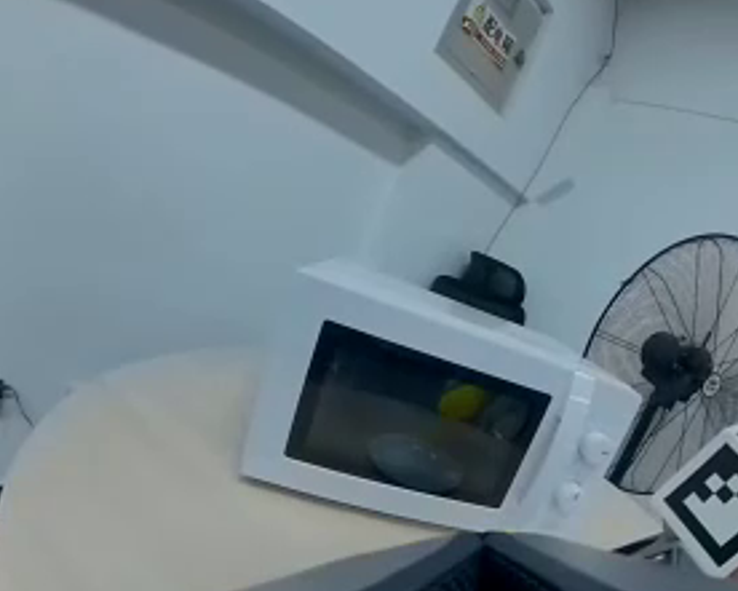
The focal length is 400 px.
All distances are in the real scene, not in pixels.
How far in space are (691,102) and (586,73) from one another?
54.5 centimetres

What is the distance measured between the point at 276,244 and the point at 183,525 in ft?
3.362

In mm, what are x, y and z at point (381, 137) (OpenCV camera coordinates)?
(28, -549, 1387)

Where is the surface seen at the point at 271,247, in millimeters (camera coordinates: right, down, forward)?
(-306, -151, 1294)

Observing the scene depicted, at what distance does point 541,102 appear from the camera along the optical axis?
5.267 feet

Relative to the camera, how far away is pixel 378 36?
3.558 ft

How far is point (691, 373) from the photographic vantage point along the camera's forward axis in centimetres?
85.4

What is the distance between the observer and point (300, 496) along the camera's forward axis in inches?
17.98

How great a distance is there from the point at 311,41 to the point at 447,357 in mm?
987

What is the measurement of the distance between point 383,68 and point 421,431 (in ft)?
3.547

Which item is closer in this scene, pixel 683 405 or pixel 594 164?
pixel 683 405

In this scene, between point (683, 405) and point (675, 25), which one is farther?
point (675, 25)

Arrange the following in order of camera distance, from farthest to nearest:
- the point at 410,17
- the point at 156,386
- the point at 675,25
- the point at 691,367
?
the point at 675,25, the point at 410,17, the point at 691,367, the point at 156,386

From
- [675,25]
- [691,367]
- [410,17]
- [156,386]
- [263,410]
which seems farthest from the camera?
[675,25]

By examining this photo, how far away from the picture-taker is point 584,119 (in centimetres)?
169.5

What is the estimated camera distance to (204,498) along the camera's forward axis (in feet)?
1.329

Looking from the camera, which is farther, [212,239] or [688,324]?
[212,239]

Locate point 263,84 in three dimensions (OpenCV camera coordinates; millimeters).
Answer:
(-313, -591, 1109)

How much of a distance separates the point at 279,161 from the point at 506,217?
42.94 inches

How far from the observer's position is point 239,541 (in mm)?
360

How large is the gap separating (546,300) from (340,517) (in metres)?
1.475

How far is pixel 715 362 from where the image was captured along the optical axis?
2.790ft

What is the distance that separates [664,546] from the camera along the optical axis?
168mm
